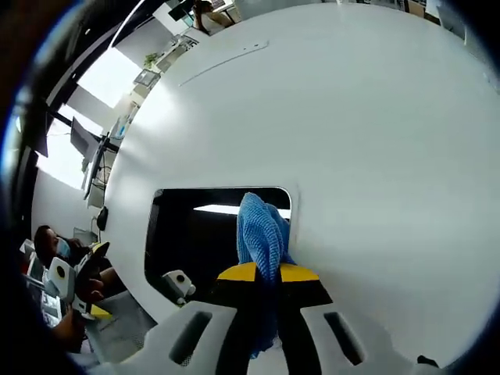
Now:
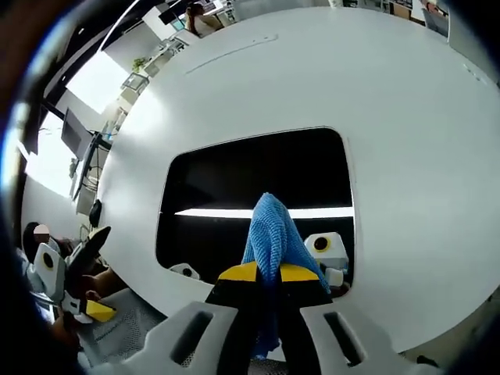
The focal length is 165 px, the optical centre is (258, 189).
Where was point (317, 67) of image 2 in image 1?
[299, 88]
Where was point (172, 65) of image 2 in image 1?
[173, 71]
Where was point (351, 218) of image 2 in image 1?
hidden
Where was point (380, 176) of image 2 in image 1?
[330, 252]
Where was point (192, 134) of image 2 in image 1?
[173, 167]
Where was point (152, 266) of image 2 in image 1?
[144, 279]
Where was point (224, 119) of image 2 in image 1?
[197, 157]
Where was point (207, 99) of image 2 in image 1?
[189, 126]
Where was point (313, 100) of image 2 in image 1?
[280, 141]
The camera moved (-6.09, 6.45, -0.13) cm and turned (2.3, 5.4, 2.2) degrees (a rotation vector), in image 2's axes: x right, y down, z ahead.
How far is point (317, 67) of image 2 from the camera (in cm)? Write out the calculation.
Match in image 1: (299, 88)
Lens distortion: too large to triangulate
Depth ~ 19.1 cm
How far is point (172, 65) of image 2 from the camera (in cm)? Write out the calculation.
Match in image 1: (173, 71)
Lens distortion: too large to triangulate
Depth ~ 56.5 cm
